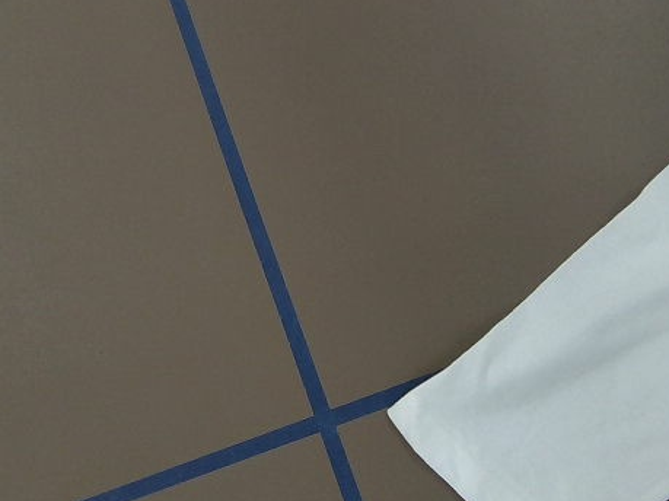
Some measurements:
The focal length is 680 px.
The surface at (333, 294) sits 41.1 cm from the camera.
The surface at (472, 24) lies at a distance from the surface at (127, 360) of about 30.6 cm.
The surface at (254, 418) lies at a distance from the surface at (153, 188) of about 15.9 cm.
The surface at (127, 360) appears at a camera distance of 40.8 cm.
